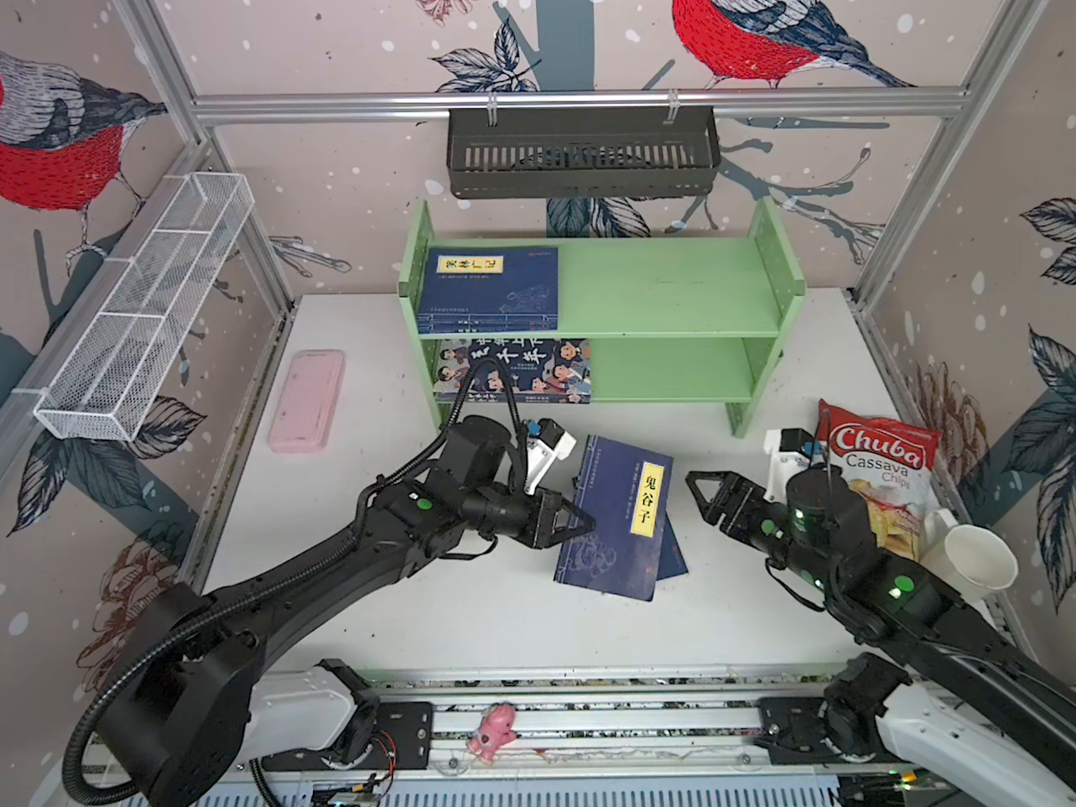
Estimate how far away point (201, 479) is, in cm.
100.2
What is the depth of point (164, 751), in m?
0.41
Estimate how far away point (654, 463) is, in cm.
80.1
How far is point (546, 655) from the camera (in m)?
0.81
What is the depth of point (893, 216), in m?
1.12
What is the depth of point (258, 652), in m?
0.43
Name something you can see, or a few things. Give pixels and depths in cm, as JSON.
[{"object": "aluminium mounting rail", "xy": [691, 726], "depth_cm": 76.0}, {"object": "black hanging wire basket", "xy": [513, 153], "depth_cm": 107.7}, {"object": "pink pencil case", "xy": [312, 382], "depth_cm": 107.1}, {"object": "pink pig toy", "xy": [497, 730], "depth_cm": 73.3}]
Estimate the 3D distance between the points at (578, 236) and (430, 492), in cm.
66.4
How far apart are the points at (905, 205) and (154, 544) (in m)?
1.33
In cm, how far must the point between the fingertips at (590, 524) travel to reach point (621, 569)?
6.4
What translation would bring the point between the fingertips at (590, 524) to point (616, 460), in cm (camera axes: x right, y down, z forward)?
3.4, -7.9, 0.9
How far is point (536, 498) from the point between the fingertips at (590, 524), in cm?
10.6
